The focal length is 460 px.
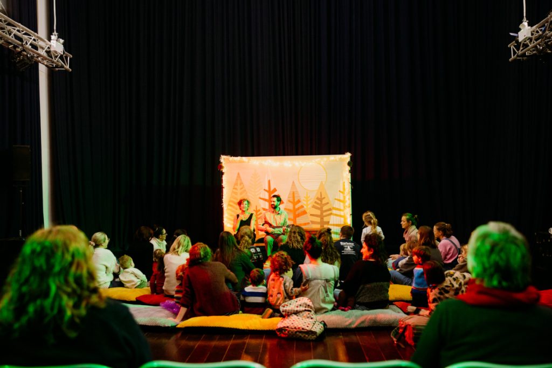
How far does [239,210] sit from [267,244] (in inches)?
75.0

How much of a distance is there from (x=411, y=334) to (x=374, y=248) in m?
0.94

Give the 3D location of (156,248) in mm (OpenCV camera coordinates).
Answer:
(-1832, 984, 7023)

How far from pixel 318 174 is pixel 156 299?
4.63 m

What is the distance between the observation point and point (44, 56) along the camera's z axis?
766cm

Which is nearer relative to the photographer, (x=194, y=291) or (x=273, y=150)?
(x=194, y=291)

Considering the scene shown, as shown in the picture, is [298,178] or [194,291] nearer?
[194,291]

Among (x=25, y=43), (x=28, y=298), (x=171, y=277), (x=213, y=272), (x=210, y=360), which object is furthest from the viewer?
(x=25, y=43)

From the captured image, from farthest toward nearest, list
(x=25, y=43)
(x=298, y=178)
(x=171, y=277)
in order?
1. (x=298, y=178)
2. (x=25, y=43)
3. (x=171, y=277)

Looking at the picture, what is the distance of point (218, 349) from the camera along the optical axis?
161 inches

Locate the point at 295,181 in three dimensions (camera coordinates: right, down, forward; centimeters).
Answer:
(40, -5, 924)

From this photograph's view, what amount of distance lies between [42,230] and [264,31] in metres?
9.75

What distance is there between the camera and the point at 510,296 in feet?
5.59

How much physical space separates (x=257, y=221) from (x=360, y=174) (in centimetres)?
279

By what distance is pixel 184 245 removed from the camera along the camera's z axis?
542cm

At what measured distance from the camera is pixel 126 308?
1.74 m

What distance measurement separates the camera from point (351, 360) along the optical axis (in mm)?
3752

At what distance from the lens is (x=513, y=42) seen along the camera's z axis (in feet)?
23.4

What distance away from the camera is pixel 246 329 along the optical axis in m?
4.47

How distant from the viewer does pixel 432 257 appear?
17.4 ft

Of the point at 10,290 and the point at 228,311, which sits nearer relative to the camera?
the point at 10,290

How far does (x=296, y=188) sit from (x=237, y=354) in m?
5.48

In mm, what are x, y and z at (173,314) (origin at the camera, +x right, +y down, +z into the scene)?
(-1123, 1427, 5008)
